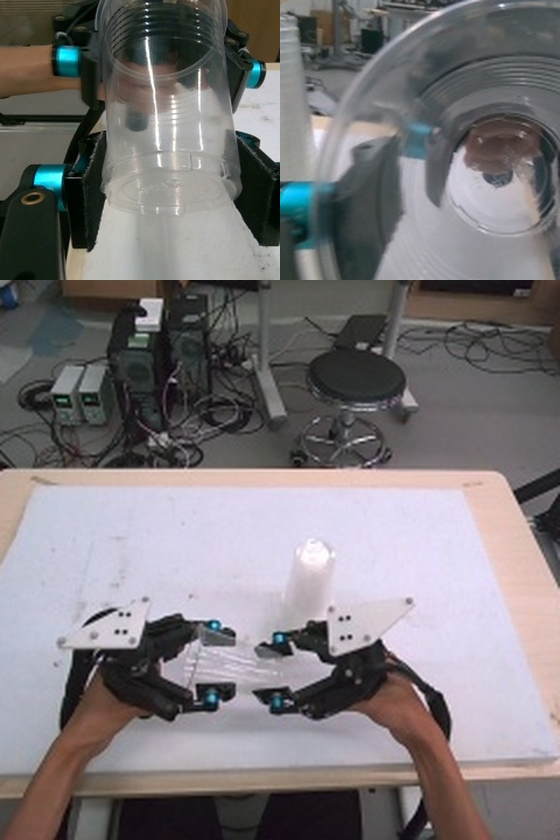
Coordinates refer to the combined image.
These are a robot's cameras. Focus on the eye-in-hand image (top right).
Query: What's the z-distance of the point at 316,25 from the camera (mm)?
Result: Approx. 3523 mm.
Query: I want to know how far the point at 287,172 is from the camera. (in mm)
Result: Approx. 206 mm.
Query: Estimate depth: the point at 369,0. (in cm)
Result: Approx. 335.0 cm.
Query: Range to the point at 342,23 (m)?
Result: Approx. 3.471 m.
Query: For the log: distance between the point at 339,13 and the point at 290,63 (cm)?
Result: Approx. 347.2 cm.
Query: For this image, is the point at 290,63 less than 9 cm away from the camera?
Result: No.
